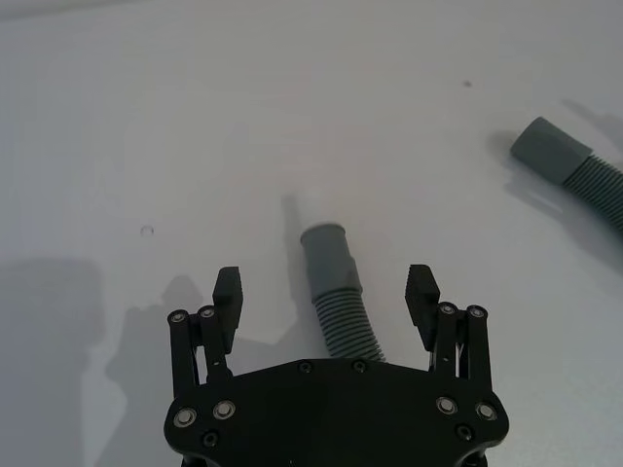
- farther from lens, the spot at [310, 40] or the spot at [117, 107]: spot at [310, 40]
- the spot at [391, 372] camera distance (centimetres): 10.9
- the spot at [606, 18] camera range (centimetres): 36.4
